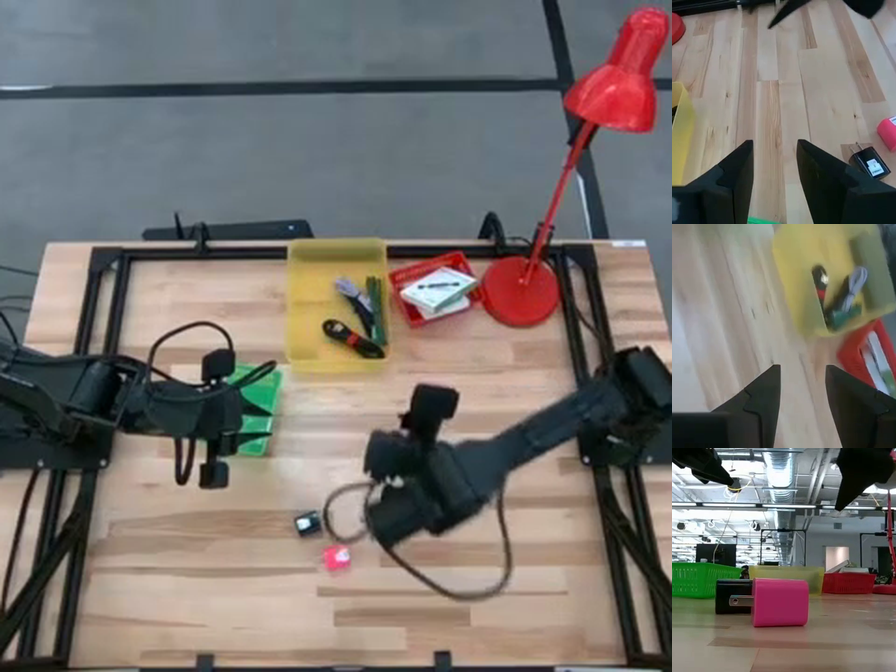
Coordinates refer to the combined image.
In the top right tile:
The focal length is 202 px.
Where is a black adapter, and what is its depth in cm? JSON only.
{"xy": [869, 163], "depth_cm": 25.6}
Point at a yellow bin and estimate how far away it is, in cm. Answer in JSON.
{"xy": [676, 118], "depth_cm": 30.8}
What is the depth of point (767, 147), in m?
0.325
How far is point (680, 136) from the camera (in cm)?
31.8
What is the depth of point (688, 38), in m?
0.533
